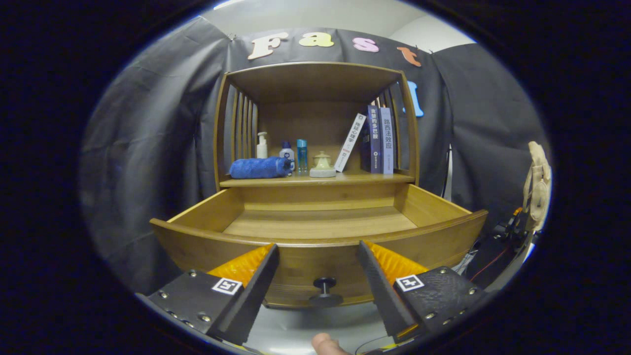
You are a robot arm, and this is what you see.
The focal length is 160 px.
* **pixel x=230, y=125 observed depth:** 666 mm.
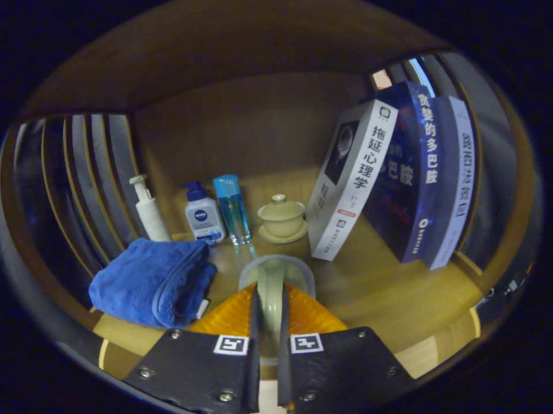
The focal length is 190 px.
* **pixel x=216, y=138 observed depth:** 334 mm.
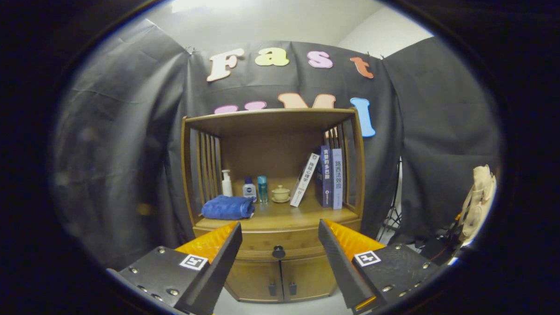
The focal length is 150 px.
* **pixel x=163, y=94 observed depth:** 635 mm.
